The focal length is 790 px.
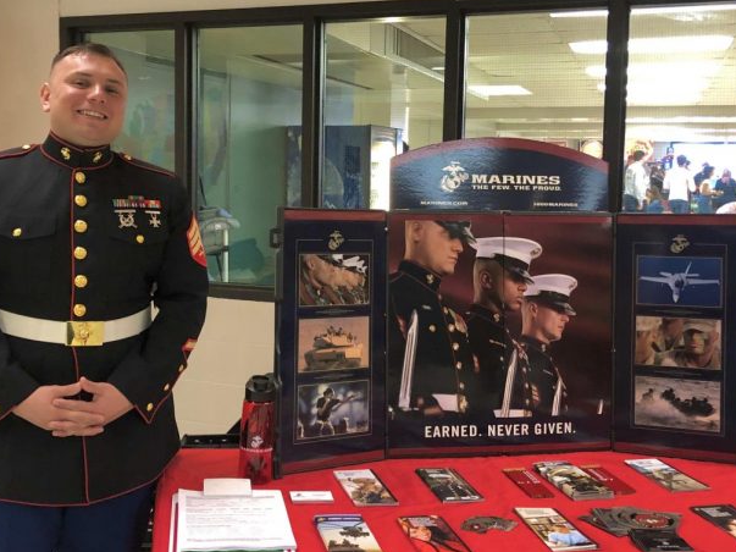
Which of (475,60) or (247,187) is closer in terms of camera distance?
(475,60)

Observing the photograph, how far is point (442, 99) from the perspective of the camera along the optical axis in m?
4.04

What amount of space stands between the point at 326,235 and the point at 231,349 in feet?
8.49

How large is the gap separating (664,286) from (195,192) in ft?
10.3

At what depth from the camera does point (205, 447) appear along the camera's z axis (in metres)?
2.04

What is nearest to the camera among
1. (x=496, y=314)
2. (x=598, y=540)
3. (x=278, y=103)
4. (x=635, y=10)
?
(x=598, y=540)

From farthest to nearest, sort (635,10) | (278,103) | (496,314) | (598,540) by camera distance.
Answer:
(278,103)
(635,10)
(496,314)
(598,540)

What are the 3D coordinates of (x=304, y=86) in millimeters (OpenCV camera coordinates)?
(-345, -1032, 4203)

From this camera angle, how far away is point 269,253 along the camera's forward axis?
466 centimetres

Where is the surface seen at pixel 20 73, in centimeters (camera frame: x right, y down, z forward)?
(-208, -121, 449)

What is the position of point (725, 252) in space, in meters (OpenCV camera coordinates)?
(0.88, -0.06, 2.03)

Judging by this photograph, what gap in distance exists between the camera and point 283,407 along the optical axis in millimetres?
1841

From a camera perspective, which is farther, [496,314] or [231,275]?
[231,275]

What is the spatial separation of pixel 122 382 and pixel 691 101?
128 inches

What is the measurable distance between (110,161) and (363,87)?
3.00 metres

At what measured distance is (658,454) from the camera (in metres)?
2.07

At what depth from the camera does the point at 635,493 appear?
184 cm

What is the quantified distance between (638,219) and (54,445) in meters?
1.50

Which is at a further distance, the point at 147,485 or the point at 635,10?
the point at 635,10

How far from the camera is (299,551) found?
1.51 metres

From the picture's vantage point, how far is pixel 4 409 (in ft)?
5.39

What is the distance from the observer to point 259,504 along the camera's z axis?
168cm

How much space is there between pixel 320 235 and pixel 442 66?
7.95ft
